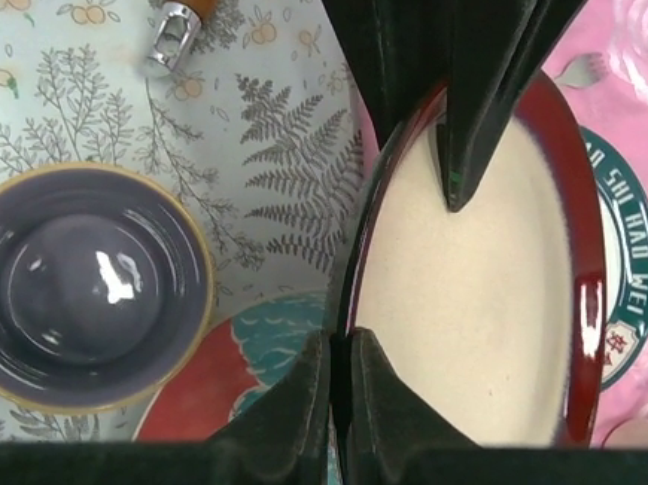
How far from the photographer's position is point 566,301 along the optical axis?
0.867 feet

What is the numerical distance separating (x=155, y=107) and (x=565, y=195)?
219 mm

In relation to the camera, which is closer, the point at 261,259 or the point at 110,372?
the point at 110,372

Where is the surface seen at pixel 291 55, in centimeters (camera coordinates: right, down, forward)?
(-2.0, -11.4, 36.3)

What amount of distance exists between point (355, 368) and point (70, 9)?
286 mm

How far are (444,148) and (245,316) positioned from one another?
0.543 feet

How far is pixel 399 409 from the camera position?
9.0 cm

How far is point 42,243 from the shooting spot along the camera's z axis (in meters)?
0.21

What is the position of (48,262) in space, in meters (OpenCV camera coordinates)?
(-0.098, 0.007, 0.211)

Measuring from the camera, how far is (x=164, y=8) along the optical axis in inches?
12.29

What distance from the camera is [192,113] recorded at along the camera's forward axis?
1.105 ft

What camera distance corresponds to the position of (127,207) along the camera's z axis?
216 mm

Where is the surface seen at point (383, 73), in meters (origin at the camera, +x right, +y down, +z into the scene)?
(0.019, -0.052, 0.183)

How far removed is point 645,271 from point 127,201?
1.282 feet

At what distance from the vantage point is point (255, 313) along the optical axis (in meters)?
0.31

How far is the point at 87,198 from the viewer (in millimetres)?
211

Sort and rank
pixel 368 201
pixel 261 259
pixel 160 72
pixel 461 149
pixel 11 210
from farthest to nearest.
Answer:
pixel 261 259, pixel 160 72, pixel 11 210, pixel 461 149, pixel 368 201

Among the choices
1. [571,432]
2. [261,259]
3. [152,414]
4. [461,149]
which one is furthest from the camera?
[261,259]

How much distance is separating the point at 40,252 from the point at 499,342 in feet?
0.56

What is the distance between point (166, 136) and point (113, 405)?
17.4 cm

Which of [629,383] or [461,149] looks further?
[629,383]

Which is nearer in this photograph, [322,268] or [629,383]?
[322,268]

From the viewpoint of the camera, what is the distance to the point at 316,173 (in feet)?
1.19
